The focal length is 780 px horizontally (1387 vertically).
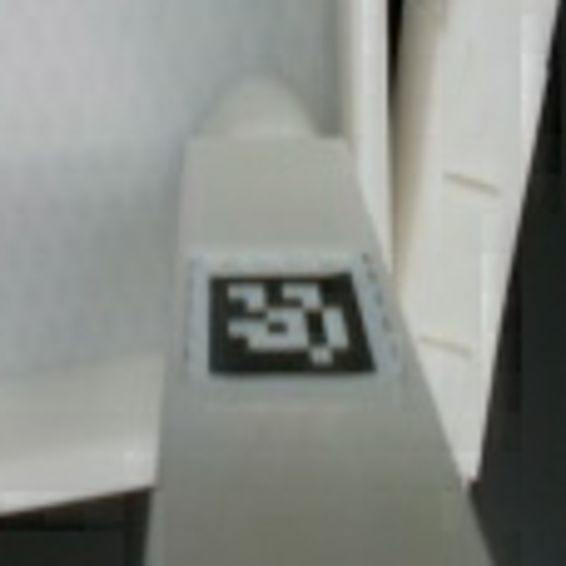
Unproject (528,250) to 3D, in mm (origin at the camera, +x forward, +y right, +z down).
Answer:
(191, 59, -4)

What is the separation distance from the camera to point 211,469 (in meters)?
0.079

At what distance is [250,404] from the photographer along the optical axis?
8.9 cm

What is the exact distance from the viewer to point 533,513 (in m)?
0.206

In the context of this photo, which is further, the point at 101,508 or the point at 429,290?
the point at 101,508

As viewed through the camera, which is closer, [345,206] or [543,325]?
[345,206]

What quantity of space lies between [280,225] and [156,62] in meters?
0.062

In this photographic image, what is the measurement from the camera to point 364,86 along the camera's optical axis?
15.0cm

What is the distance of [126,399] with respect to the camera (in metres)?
0.175

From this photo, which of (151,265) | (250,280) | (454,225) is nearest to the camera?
(250,280)

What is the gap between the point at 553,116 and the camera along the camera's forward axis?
185mm

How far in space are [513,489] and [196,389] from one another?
13.4cm

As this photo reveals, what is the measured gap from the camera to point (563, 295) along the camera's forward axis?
194 mm

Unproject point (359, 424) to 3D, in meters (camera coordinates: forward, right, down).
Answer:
(0.087, 0.008, 0.009)

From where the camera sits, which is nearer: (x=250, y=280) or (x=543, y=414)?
(x=250, y=280)

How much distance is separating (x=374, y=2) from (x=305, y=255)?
0.142ft

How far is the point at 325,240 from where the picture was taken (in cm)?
12.0

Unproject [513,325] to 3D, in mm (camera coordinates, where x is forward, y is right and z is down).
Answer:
(194, 56, 6)

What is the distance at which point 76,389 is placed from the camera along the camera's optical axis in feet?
0.589

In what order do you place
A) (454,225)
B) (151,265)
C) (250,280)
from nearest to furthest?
(250,280) < (454,225) < (151,265)

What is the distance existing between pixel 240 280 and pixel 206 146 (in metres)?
0.041

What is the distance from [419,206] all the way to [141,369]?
0.225 ft

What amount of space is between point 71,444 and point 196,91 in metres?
0.051
